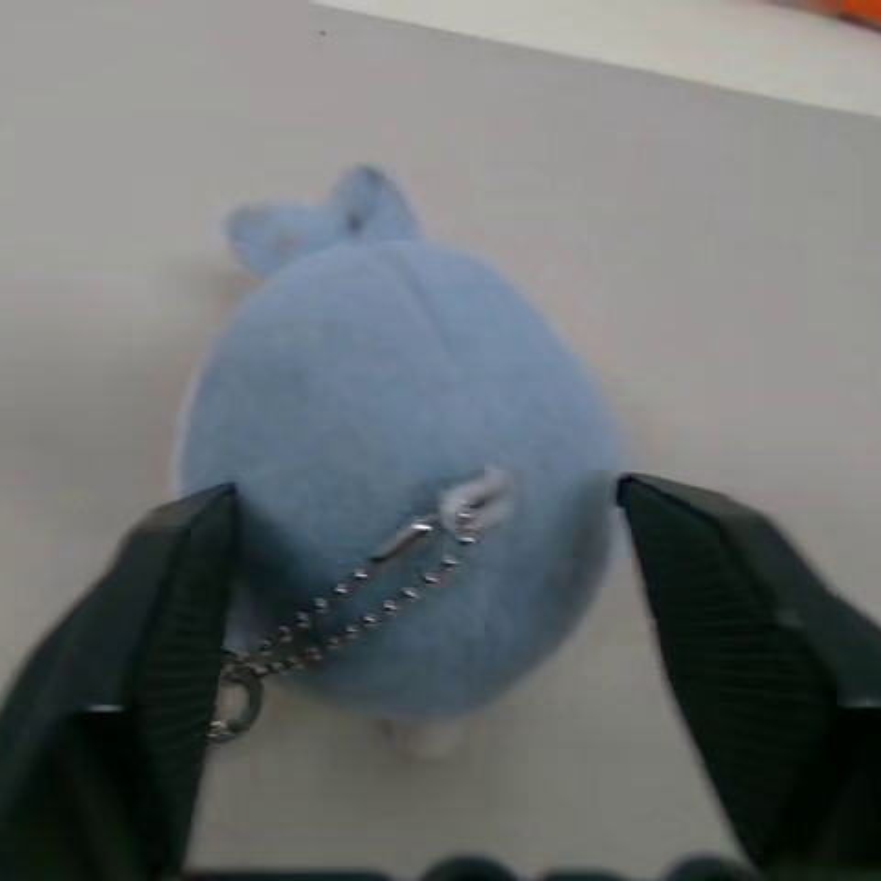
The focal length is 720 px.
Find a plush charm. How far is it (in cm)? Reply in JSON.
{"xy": [413, 441], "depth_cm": 9.4}
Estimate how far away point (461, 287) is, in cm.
10.8
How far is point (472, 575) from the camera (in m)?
0.093
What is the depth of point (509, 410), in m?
0.098
